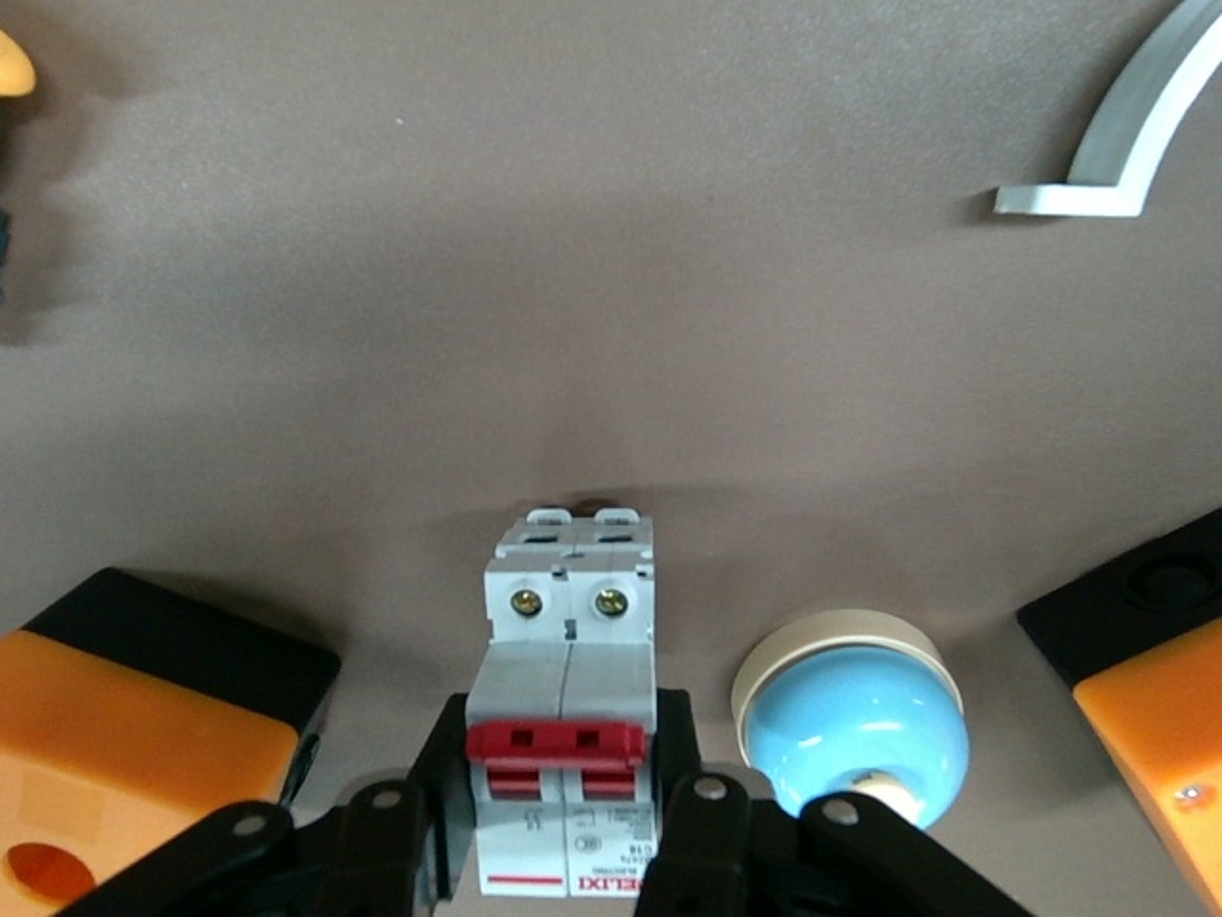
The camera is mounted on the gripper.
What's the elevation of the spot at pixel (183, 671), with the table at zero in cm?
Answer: Approximately 2.6 centimeters
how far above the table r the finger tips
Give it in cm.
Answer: Approximately 5.2 centimeters
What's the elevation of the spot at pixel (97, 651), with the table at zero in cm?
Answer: Approximately 2.9 centimeters
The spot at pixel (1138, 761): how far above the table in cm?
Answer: Approximately 5.6 centimeters
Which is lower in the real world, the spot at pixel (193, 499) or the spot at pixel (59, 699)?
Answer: The spot at pixel (193, 499)
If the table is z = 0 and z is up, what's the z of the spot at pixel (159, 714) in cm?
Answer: Approximately 4.1 centimeters
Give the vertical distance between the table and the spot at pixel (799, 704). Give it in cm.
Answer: Approximately 2.6 centimeters
